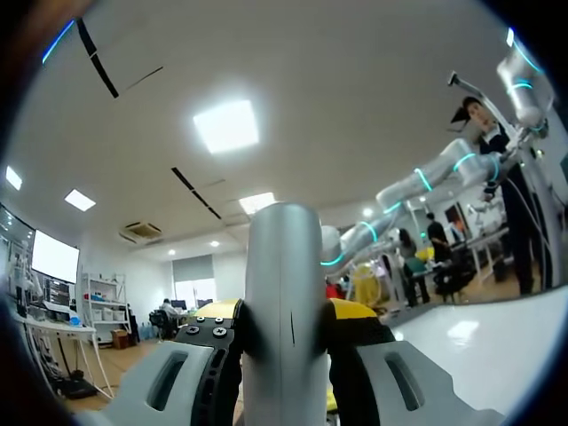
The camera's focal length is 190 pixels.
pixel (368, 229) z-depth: 25.5 inches
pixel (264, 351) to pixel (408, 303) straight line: 97.5 inches
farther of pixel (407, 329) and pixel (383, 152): pixel (383, 152)
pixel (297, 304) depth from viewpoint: 3.3 inches
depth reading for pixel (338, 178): 128.5 inches
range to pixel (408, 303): 70.8 inches
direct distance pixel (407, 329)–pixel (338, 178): 121.5 inches
